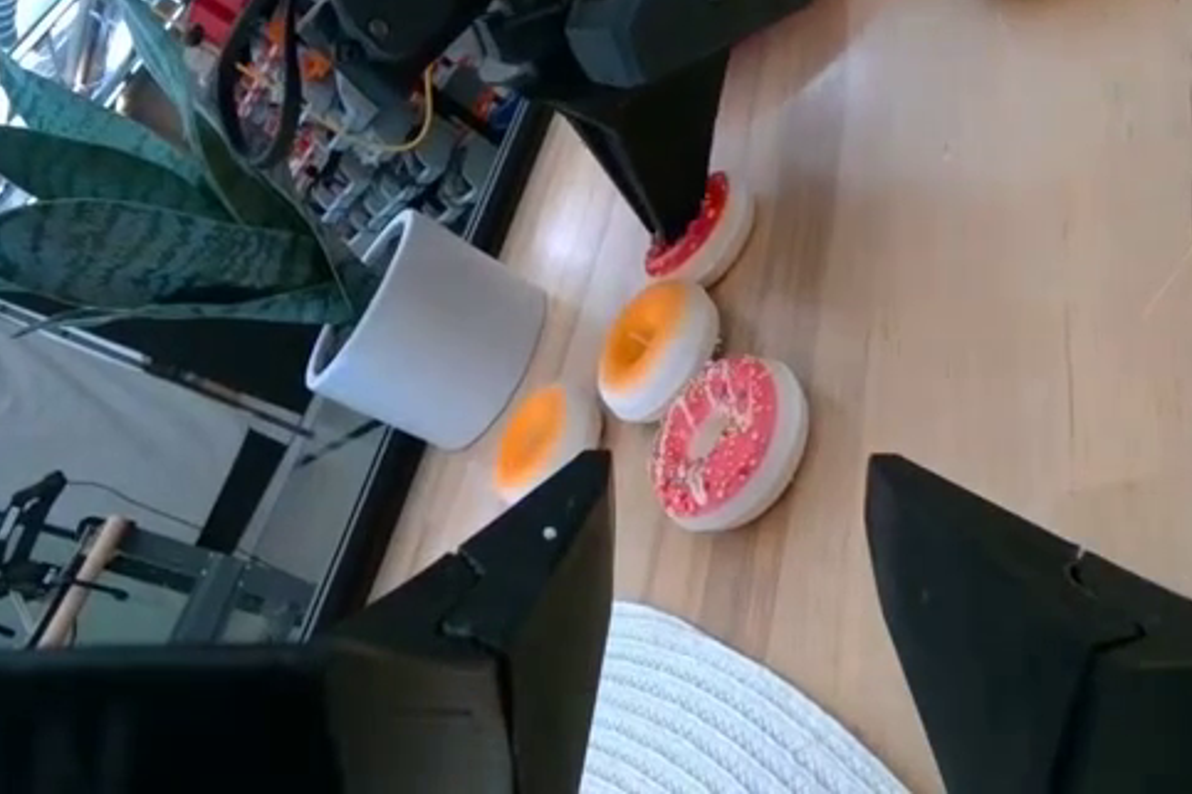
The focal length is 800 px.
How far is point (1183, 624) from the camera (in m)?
0.061
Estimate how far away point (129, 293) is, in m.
0.301
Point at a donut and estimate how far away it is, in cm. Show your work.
Position in the image: (733, 426)
Edges: (687, 528), (770, 362)
Size in pixels = √((770 - 687)² + (528 - 362)²) = 186 px
Actual size ≈ 4.6 cm
Depth = focal length · actual size / size in pixels = 800 · 4.6 / 186 = 19.8 cm
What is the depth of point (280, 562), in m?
3.370
